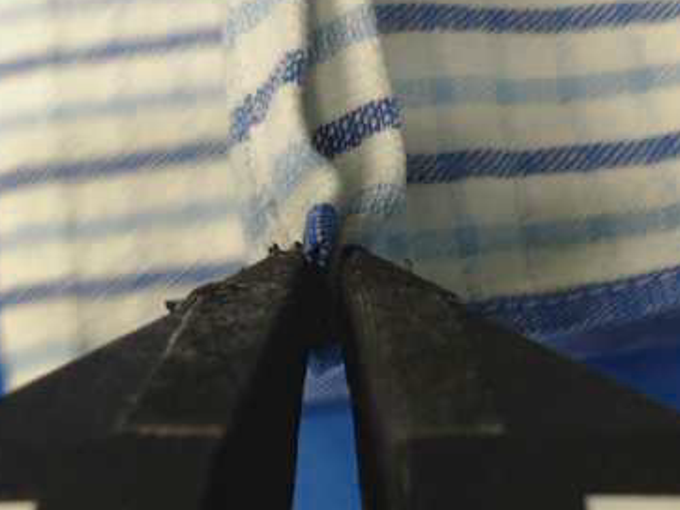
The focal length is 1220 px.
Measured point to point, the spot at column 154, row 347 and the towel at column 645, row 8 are 17.7 centimeters apart.
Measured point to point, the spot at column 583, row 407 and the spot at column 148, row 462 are 3.3 centimeters apart.
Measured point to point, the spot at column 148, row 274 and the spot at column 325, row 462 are 5.4 centimeters apart.
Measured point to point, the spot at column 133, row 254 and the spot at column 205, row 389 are 16.3 centimeters apart.
